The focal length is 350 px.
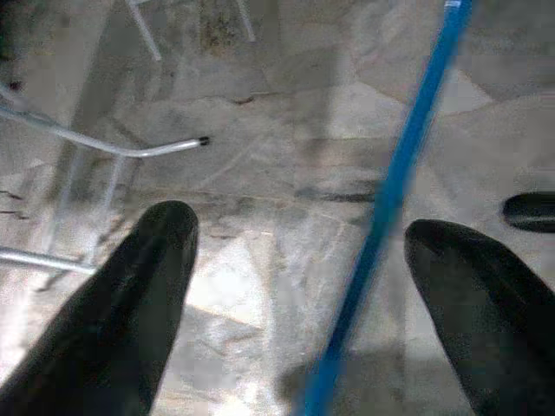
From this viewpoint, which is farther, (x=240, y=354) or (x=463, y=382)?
(x=240, y=354)

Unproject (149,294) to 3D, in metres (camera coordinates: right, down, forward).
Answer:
(-0.024, 0.016, 0.065)

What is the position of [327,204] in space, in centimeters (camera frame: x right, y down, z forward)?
(10.8, -0.5, 81.7)

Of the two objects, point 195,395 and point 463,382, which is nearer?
point 463,382

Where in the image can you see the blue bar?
(381, 217)

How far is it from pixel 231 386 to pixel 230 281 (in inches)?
9.35

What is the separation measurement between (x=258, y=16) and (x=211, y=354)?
0.99 metres

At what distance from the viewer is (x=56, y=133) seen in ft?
2.92

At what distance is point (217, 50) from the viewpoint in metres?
1.15

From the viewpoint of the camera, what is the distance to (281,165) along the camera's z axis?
0.91m

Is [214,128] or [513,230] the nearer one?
[513,230]

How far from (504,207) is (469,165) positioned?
0.12 metres

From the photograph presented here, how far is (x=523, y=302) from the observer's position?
61mm

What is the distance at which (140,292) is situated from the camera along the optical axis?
0.205 ft

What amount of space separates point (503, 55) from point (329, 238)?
1.916 feet

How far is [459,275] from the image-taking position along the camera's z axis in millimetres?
75

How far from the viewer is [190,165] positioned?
1.05 meters

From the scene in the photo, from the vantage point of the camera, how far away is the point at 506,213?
64.9 centimetres
